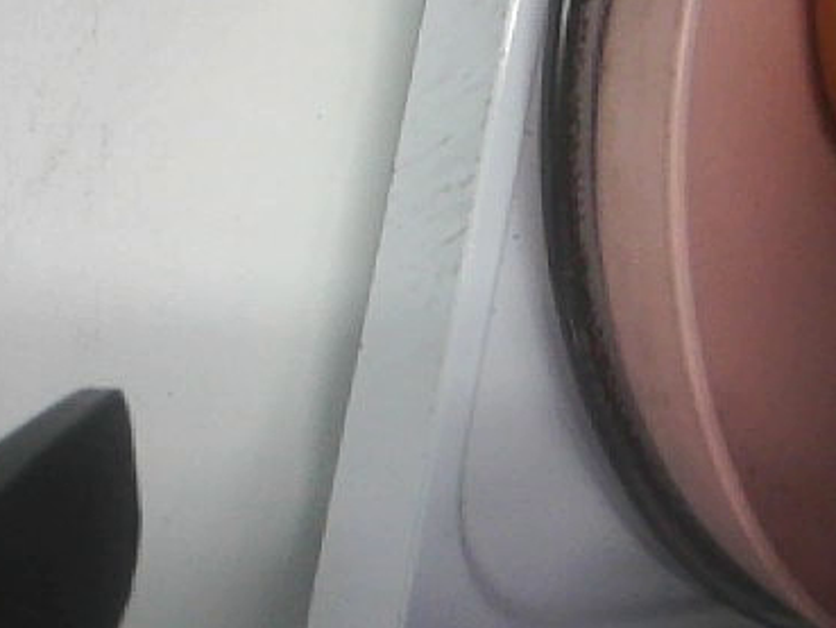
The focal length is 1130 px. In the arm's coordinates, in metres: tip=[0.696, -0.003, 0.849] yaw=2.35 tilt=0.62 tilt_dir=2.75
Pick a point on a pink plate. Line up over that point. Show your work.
Pink plate: pixel (780, 309)
Spot straight below the gripper: (194, 295)
Error right in the picture ≈ 0.100 m
Error up in the picture ≈ -0.006 m
Picture right, in the arm's axes = (cos(yaw), sin(yaw)) = (cos(2.35), sin(2.35)) = (-0.703, 0.711)
Picture up, in the arm's axes = (-sin(yaw), cos(yaw)) = (-0.711, -0.703)
Move = error right × picture right + error up × picture up = 0.100 × (-0.703, 0.711) + (-0.006) × (-0.711, -0.703) = (-0.066, 0.075) m
New position = tip + move = (0.696, -0.003) + (-0.066, 0.075) = (0.630, 0.072) m
Distance to move = √((-0.066)² + 0.075²) = 0.100 m
Lined up already (within 0.02 m)? 0.100 ≥ 0.02, so no
